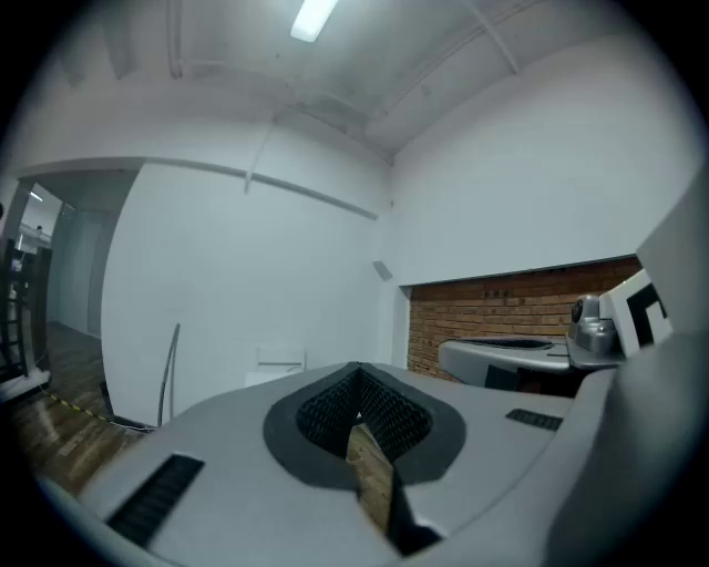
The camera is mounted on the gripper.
Prompt: Distance from camera: which is greater, the surface at (453, 279) or the surface at (388, 322)?
Response: the surface at (388, 322)

Prompt: Find the distance between the surface at (338, 215) and the camera. Measure in feet. Roughly is fine.
Response: 5 ft

Prompt: The surface at (473, 325) to the surface at (452, 289), how far? Measure in feet. Roughly is fine.
Response: 1 ft

Prompt: Find the distance between the surface at (343, 167) and the camera. Measure in feet. Roughly is fine.
Response: 5 ft

Prompt: Tell me whether the surface at (473, 325) is closer to the camera than the surface at (351, 296). Answer yes or no.
Response: yes

Prompt: distance from camera to the surface at (452, 289)? Measure in feet. Roughly is fine.
Response: 4 ft

Prompt: How distant is the surface at (343, 167) from the surface at (388, 322)? Measure in feet. Roughly is fine.
Response: 5 ft

